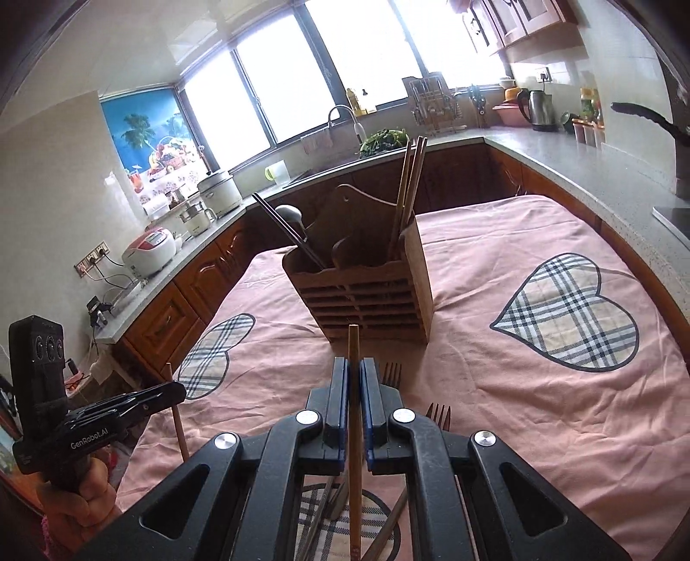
From this vantage point, how far off is pixel (244, 238), in centimetres?
The camera is 149 centimetres from pixel (244, 238).
Which is nearer to the camera, would you say: pixel (526, 205) or pixel (241, 268)?
Pixel (526, 205) is nearer the lens.
How far off is pixel (214, 299) from whoever took this picture, in centimetres?
I'd say 124 centimetres.
